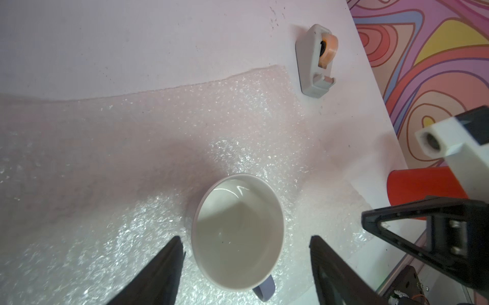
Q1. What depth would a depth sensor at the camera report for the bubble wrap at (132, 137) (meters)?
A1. roughly 0.193 m

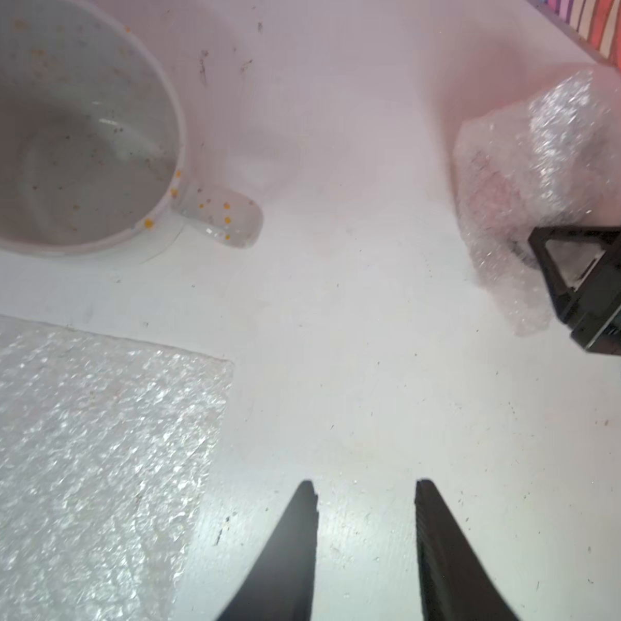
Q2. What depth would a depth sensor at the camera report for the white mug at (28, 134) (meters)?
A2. roughly 0.184 m

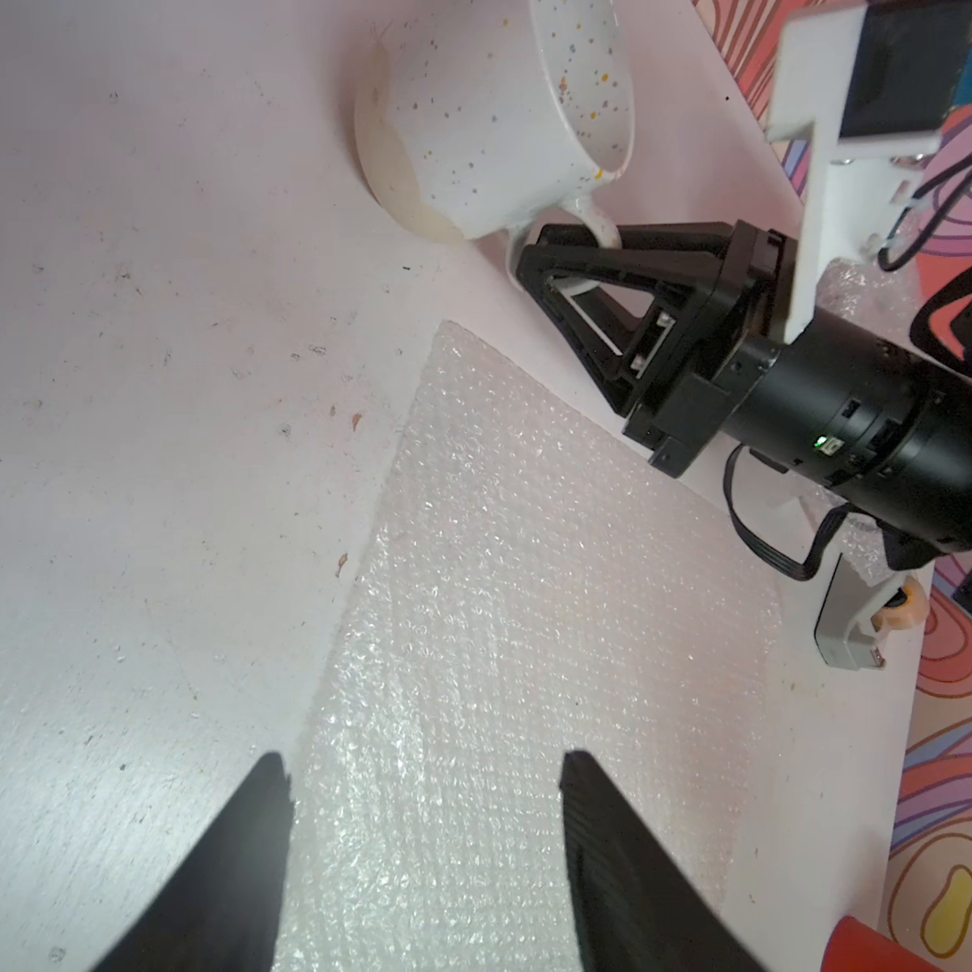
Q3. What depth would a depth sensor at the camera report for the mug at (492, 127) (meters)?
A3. roughly 0.207 m

